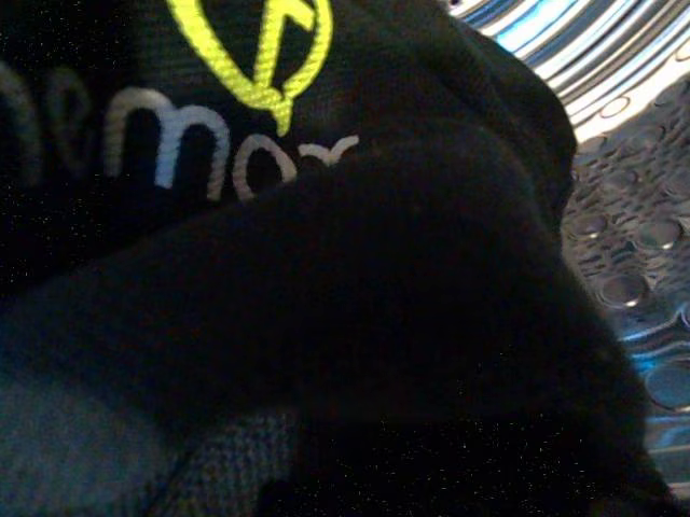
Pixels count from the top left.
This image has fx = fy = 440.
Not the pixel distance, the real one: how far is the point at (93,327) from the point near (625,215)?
0.384 meters
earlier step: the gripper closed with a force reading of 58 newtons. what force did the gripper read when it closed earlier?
it read 58 newtons.
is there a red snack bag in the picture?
no, there's no red snack bag in view.
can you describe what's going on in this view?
dark fabric fills most of the view, with pale lettering and a bright yellow design printed on part of it. on the right there's a shiny, curved metal surface with round marks that look like holes or dimples. the image is dim and a bit blurry.
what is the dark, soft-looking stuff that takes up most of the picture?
black fabric, probably clothing
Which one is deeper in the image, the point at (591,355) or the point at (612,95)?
the point at (612,95)
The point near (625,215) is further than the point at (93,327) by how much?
0.271 meters
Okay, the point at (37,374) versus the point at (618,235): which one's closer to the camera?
the point at (37,374)
